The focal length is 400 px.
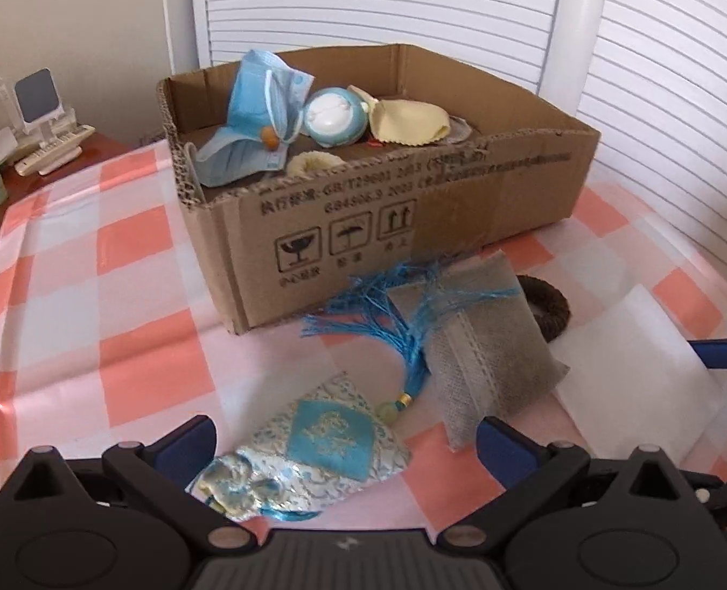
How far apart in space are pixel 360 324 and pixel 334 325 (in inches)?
0.50

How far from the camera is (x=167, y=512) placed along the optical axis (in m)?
0.058

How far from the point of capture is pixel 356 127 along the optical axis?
0.859 ft

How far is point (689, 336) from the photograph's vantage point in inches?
7.92

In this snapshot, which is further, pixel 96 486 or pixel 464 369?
pixel 464 369

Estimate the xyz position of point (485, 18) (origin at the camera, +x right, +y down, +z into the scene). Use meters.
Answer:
(0.158, -0.356, 0.408)

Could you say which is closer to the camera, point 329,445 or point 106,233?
point 329,445

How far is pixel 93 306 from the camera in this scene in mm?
193

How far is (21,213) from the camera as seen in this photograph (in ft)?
0.847

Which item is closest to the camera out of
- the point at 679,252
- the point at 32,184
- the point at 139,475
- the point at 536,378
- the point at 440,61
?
the point at 139,475

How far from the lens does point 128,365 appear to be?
0.169 m

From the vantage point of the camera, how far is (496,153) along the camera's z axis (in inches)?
7.14

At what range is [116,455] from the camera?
0.075m

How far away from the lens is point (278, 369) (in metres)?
0.176

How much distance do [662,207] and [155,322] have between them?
513 mm

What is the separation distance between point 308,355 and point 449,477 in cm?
8.3

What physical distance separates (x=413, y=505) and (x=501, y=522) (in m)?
0.088

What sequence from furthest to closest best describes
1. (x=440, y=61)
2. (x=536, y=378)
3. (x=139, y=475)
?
1. (x=440, y=61)
2. (x=536, y=378)
3. (x=139, y=475)

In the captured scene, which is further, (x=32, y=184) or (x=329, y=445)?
(x=32, y=184)

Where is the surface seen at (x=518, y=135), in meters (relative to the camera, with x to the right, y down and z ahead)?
(0.078, -0.081, 0.180)

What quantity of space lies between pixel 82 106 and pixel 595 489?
945 mm

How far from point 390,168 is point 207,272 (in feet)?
0.278

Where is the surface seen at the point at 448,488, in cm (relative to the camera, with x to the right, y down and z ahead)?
(3.4, 7.5, 14.2)
